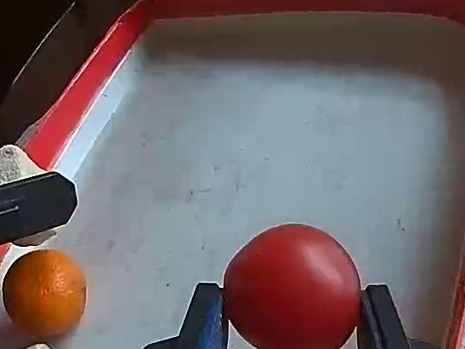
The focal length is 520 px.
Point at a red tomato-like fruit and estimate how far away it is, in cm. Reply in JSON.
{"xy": [291, 286], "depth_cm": 11.1}
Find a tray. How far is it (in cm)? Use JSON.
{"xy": [224, 113], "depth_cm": 25.3}
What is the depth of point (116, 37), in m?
0.283
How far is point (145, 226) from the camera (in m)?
0.225
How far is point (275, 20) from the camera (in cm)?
27.0
